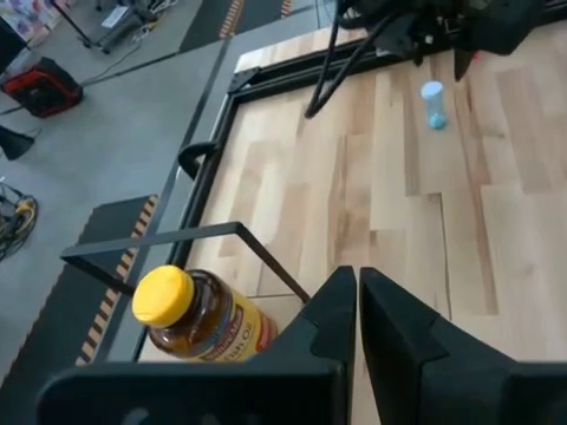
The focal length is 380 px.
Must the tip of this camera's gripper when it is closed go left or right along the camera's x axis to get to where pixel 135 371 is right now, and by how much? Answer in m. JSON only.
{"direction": "left", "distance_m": 0.035}

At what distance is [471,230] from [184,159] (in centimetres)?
47.6

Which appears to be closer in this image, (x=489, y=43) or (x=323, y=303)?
(x=323, y=303)

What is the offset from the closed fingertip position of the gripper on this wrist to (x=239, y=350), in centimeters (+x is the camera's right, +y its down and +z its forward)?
(-5.8, 9.7, 22.2)

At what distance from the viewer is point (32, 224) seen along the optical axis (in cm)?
261.3

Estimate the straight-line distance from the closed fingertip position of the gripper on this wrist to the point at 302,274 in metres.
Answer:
0.363

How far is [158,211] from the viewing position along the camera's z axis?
81.84 inches

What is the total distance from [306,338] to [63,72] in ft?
13.114

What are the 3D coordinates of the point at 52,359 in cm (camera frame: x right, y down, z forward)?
(-101.8, 65.4, 178.8)

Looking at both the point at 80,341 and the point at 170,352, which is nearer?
the point at 170,352

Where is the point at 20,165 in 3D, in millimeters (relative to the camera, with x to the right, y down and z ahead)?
(-2049, -365, 3201)

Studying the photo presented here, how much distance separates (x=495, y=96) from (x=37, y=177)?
3250 mm

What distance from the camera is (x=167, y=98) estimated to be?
2.786 meters

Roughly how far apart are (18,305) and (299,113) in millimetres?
2206

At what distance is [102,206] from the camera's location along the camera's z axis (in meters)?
2.376

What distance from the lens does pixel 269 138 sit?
0.648 meters

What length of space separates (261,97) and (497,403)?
73.1cm

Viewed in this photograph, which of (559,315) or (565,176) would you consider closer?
(559,315)

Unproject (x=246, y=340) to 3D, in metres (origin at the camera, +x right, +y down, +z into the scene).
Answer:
(-0.031, 0.111, 0.334)

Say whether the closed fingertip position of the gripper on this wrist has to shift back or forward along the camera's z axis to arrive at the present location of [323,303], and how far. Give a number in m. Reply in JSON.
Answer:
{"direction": "back", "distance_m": 0.029}

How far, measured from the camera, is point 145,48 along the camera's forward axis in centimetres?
348.8

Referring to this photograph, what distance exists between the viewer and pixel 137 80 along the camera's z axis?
3185 millimetres

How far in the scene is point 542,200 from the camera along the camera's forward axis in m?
0.380

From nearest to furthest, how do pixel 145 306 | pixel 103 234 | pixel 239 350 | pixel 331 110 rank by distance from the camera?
pixel 145 306
pixel 239 350
pixel 331 110
pixel 103 234

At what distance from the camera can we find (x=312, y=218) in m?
0.509

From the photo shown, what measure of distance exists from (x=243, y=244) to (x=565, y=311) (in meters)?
0.380

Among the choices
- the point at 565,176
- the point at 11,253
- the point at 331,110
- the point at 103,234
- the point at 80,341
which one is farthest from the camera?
the point at 11,253
